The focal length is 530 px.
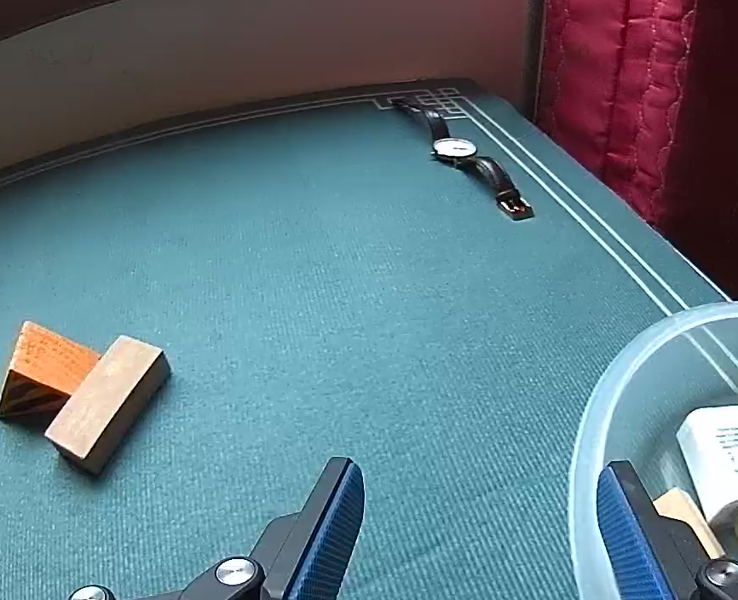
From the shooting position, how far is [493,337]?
22.9 cm

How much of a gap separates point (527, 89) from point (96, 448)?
16.40 inches

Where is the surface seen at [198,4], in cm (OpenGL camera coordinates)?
(-15.6, 24.6, -37.9)

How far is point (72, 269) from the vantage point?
27.8 centimetres

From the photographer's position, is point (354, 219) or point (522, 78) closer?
point (354, 219)

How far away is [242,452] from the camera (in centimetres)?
19.0

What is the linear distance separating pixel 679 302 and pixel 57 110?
502mm

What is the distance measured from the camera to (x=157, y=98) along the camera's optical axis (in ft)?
1.374

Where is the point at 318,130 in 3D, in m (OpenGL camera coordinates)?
(-0.043, 0.130, -0.393)

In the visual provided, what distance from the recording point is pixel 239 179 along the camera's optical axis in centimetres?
34.1

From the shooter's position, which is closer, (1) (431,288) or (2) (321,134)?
(1) (431,288)

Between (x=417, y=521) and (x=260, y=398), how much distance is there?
0.265 feet

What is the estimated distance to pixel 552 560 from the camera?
0.151m

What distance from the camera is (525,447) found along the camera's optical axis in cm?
18.6

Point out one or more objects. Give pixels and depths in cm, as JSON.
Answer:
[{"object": "green mat", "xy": [348, 284], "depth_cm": 25.8}]

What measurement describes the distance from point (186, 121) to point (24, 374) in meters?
0.299

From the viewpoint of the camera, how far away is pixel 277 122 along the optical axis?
408 mm

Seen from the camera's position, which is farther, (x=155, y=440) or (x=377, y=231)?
(x=377, y=231)
